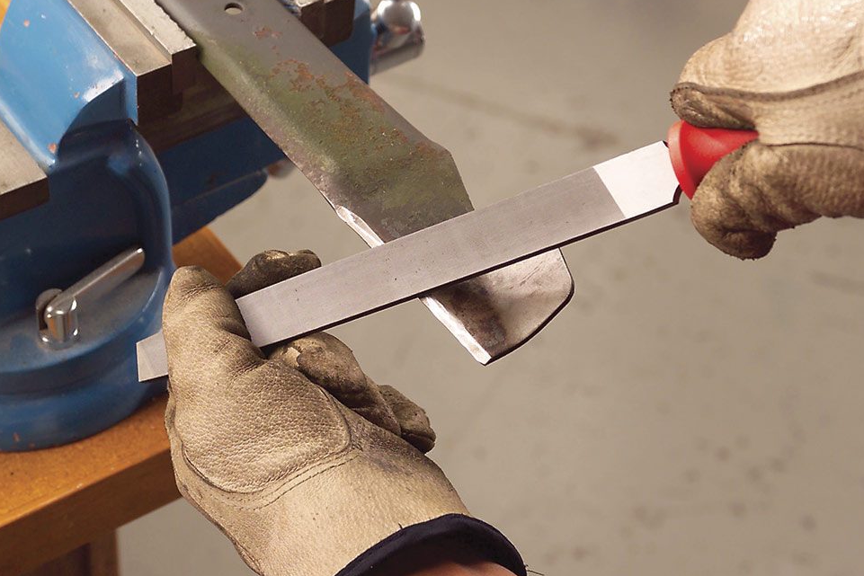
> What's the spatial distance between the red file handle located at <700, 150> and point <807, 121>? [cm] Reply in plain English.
Straight-line distance, the red file handle located at <700, 150> to point <807, 121>: 5.8 centimetres.
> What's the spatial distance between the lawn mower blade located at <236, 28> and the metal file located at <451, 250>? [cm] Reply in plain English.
Straight-line distance, the lawn mower blade located at <236, 28> to the metal file located at <451, 250>: 16.4 centimetres.
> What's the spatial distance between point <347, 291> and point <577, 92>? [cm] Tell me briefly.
Straight-line distance, point <347, 291> to point <577, 92>: 110.4 centimetres.
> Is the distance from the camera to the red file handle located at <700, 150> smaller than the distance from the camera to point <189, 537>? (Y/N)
Y.
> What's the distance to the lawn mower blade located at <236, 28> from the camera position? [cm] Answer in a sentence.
The distance from the camera to the lawn mower blade located at <236, 28> is 92.2 centimetres.
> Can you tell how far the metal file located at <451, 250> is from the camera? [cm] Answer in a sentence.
The estimated depth of the metal file located at <451, 250> from the camera is 83.5 centimetres.
